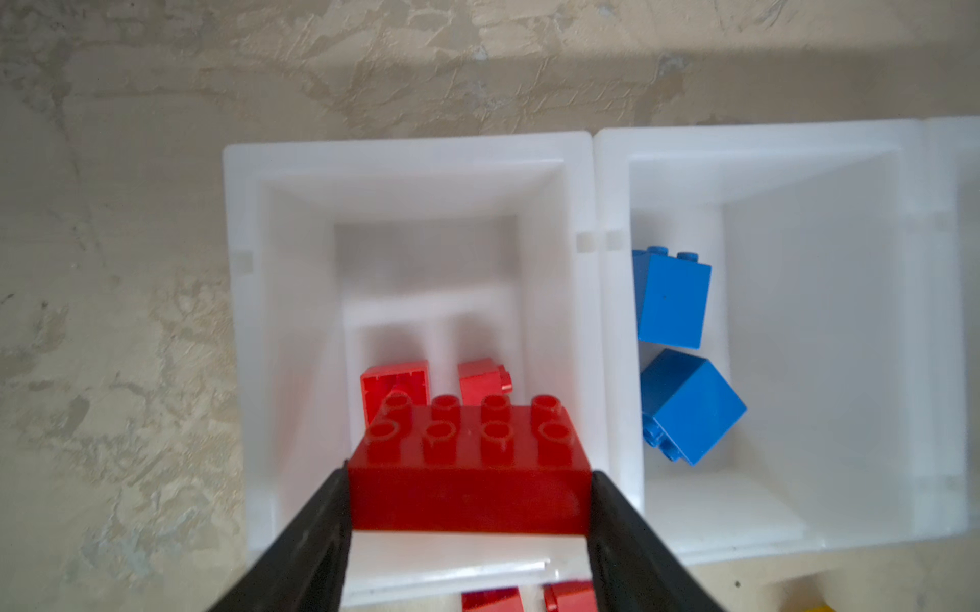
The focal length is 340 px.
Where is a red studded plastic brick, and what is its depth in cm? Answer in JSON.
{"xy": [485, 468], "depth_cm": 8.6}
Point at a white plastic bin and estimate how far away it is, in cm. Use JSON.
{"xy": [814, 211], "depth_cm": 15.1}
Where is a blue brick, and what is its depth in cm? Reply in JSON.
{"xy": [692, 406], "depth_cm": 16.5}
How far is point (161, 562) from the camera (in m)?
0.183
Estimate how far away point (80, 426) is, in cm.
18.1
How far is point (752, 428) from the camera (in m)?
0.190
